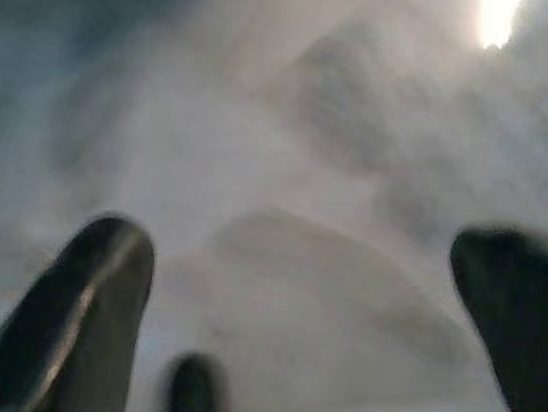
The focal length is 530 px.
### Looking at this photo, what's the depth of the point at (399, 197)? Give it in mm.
717 mm

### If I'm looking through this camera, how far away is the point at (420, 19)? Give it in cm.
79.2 cm

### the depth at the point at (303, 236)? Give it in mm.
686 mm

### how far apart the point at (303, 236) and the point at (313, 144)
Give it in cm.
12.3 cm

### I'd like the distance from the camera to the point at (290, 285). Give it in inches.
26.5 in

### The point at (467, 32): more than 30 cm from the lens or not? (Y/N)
Y

